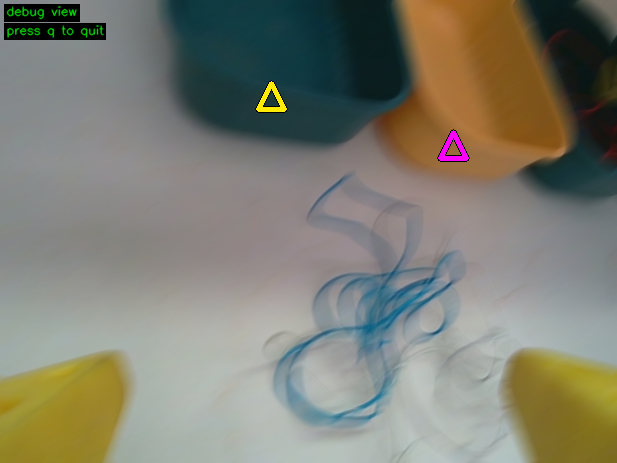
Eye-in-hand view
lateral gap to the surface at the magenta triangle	right 10 centimetres
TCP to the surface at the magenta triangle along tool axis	21 centimetres
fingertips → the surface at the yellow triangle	16 centimetres
